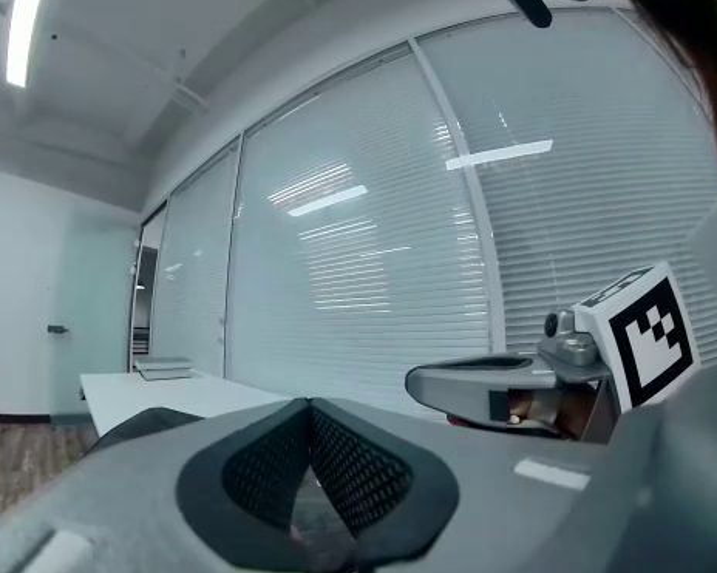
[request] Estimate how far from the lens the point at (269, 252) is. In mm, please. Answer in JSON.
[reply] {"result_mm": 972}
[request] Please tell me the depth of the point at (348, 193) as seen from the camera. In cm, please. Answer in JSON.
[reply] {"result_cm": 85.4}
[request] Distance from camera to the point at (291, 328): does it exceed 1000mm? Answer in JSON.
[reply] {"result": false}
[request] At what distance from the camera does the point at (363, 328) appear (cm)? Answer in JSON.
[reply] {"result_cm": 74.8}
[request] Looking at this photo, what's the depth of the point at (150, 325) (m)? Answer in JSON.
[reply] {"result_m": 1.466}
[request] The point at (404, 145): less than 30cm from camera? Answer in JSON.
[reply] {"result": false}
